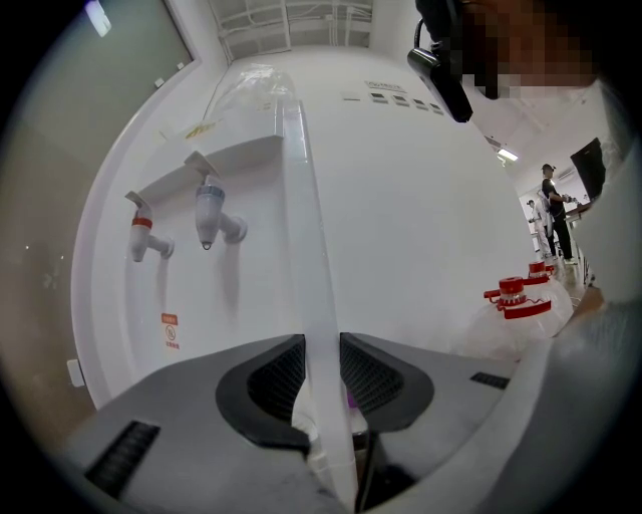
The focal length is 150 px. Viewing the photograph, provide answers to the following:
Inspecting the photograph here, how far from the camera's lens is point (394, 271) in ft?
0.495

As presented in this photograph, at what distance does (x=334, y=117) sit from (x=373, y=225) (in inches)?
8.21

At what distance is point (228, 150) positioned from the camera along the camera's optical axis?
135mm

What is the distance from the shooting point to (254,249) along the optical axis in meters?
0.148

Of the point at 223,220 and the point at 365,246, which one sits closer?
the point at 223,220

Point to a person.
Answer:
(552, 200)

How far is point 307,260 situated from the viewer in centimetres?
11.5

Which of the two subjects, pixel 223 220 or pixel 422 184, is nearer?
pixel 223 220

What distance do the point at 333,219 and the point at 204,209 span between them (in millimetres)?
125

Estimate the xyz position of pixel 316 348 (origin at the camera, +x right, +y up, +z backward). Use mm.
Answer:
(-4, -71, -106)

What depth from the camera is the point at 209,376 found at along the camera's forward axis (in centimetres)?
4.0

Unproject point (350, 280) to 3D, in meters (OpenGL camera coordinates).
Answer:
(0.030, -0.024, -0.151)

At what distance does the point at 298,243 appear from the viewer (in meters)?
0.117

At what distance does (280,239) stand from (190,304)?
132 millimetres

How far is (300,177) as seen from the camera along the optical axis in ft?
0.448

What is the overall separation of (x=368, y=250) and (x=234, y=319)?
6.18 inches

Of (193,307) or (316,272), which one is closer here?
(316,272)

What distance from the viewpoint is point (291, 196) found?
0.132 m
